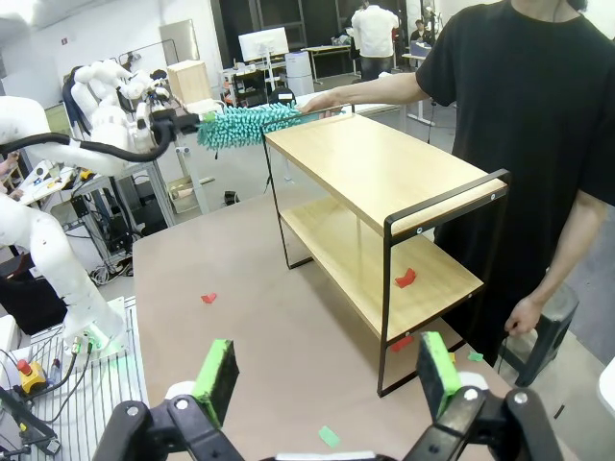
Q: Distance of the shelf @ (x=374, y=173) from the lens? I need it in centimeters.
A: Around 45.8 cm.
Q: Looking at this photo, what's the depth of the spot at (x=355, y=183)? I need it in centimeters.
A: I'd estimate 44.2 cm.
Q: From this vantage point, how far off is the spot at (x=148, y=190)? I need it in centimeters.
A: That's 284.7 cm.
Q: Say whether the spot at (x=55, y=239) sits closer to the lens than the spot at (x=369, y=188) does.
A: No.
